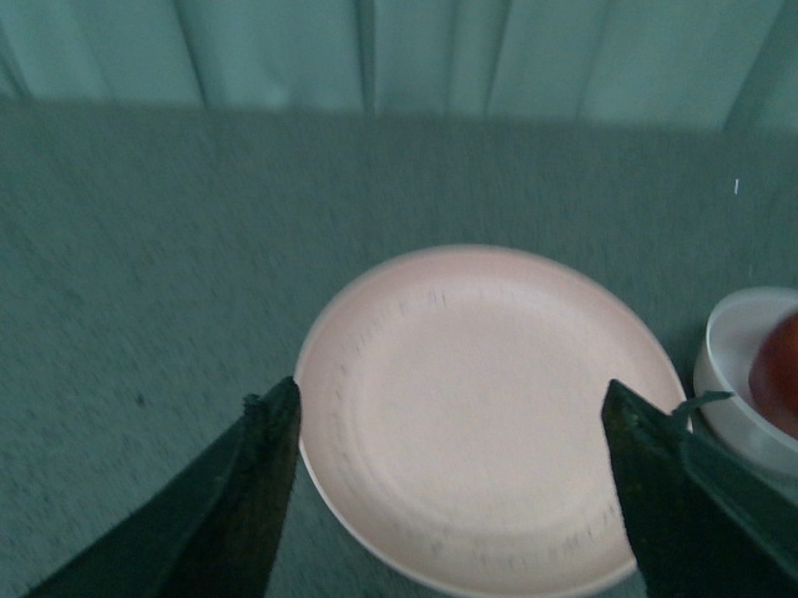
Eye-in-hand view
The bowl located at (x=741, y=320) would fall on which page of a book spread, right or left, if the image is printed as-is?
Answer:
right
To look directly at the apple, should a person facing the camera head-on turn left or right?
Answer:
left
